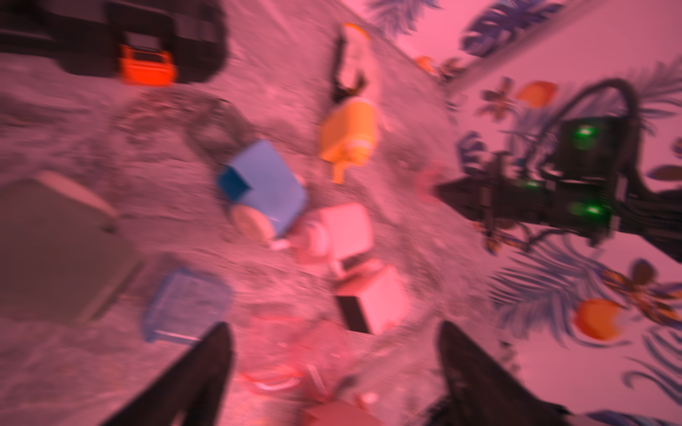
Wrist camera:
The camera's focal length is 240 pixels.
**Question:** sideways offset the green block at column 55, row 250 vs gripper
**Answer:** left 0.163 metres

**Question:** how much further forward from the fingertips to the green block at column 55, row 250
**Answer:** 0.049 metres

